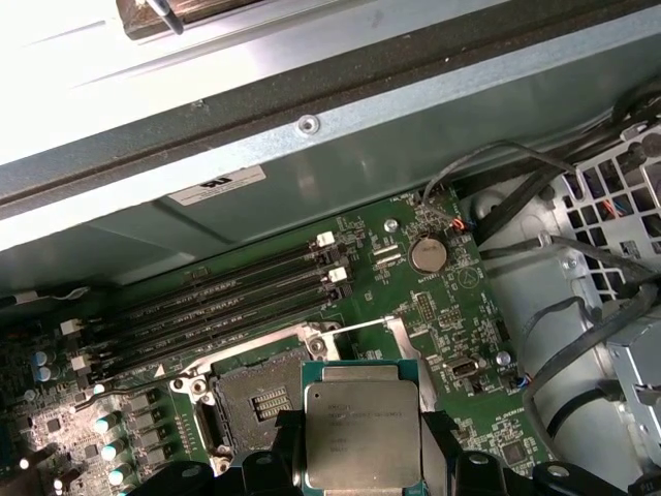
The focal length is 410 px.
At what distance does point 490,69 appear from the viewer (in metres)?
0.095

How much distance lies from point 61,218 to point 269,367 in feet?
0.521

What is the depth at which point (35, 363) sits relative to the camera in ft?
0.751

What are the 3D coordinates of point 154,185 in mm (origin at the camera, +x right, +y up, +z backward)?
(-40, 16, -93)

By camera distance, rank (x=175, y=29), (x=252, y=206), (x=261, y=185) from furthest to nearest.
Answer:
(x=175, y=29)
(x=252, y=206)
(x=261, y=185)

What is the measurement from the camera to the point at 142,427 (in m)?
0.224

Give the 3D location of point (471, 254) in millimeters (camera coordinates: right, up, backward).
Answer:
(83, -1, -241)

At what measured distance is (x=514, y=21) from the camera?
3.74 inches

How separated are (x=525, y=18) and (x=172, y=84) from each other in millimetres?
239

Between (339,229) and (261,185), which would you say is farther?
(339,229)

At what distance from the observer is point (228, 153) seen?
93 millimetres

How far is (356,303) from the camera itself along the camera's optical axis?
0.238 metres

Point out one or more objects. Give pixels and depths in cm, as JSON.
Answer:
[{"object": "cpu", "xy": [363, 433], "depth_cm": 14.3}]

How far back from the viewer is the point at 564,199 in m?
0.246

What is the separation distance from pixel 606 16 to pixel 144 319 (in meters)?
0.243

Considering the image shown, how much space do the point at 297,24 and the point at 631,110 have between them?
8.07 inches

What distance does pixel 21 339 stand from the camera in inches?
9.22

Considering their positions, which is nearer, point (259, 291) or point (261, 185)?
point (261, 185)
